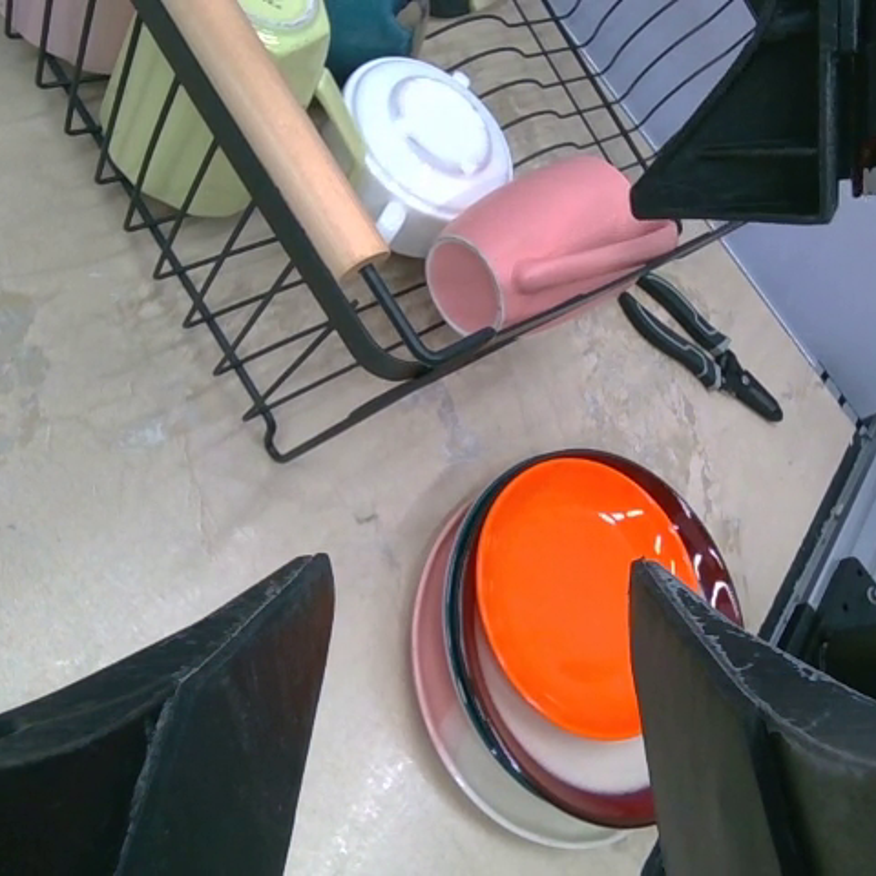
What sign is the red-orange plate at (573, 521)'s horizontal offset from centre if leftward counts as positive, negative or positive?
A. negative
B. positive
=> A
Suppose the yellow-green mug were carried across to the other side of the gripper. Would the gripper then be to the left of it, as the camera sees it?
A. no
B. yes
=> B
